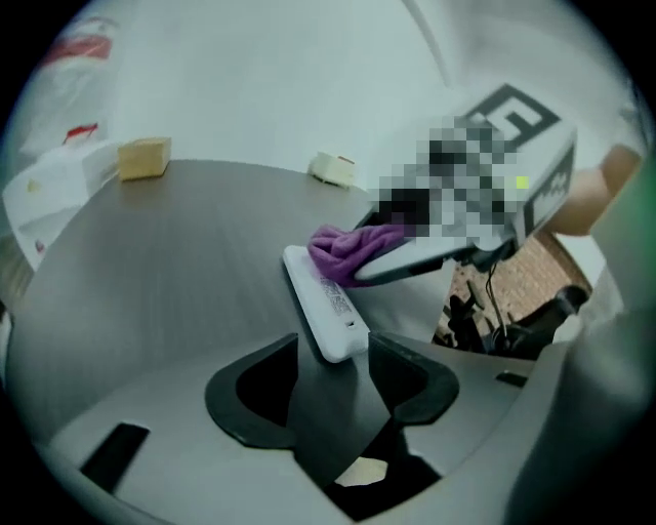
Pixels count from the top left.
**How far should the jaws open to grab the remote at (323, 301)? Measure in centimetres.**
Around 4.1 cm across.

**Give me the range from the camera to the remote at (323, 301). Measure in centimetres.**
Close to 12.8 cm.

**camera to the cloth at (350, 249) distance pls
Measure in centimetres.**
Roughly 12.7 cm.

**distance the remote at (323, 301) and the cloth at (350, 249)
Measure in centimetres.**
Straight line: 5.0 cm.

